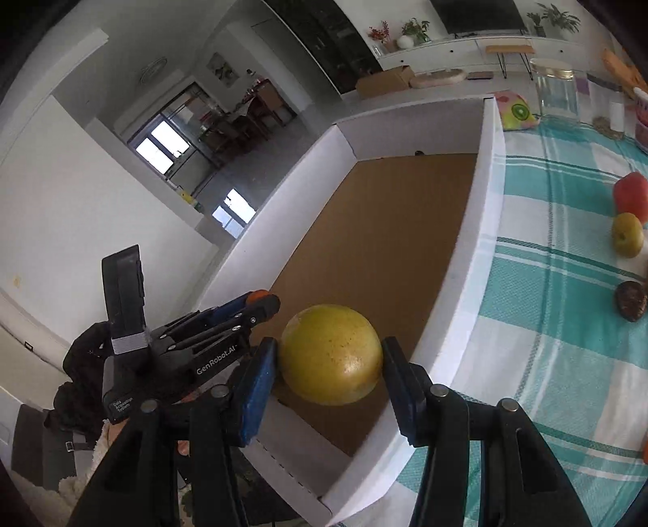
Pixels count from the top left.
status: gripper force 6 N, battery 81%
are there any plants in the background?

yes, there are some plants on the white cabinet at the back.

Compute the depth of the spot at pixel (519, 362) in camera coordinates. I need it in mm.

160 mm

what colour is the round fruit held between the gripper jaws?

it's yellow.

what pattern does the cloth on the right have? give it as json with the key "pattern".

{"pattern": "checked"}

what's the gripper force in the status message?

the gripper force is 6 N.

